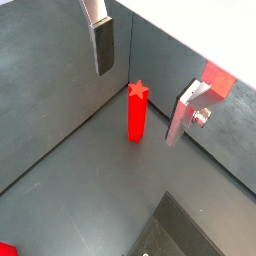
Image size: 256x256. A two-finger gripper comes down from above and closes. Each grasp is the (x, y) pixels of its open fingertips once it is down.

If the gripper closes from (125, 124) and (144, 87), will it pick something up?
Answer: Yes

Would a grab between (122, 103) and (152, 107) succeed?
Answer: Yes

